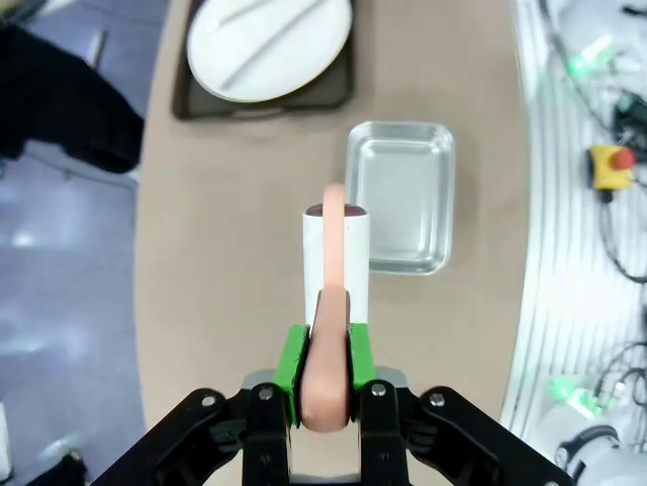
Query: Judge whether the salmon-pink roller handle at <329, 354> lies more than 27 cm away from the camera. Return a boolean.
Result: false
Query: Which is at a greater distance from the camera, the surface at <162, 290> or the surface at <505, 297>?
Result: the surface at <162, 290>
Query: Give me the range from the camera to the round white plate at <271, 46>.
Result: 48.7 cm
Query: distance camera the surface at <416, 110>
Result: 47.0 cm
Query: So how far away from us is the surface at <19, 318> in this picture?
Result: 173.2 cm
Query: how far is the salmon-pink roller handle at <329, 354> from the surface at <394, 359> in real life
Result: 38.8 cm
Query: Determine whether the surface at <394, 359> is positioned at a distance of less than 40 cm from the camera. Return a boolean.
Result: false
